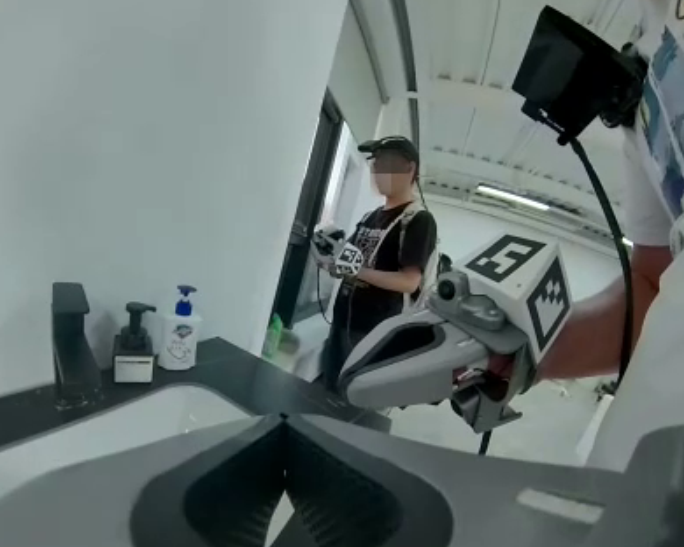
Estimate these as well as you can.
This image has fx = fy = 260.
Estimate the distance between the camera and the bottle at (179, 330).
The depth is 41.1 cm.
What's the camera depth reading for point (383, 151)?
I'd say 102.9 cm.
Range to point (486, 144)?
Approximately 321.4 cm.
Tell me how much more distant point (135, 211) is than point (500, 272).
Around 12.6 cm deeper.
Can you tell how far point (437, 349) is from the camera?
19.9 cm from the camera.
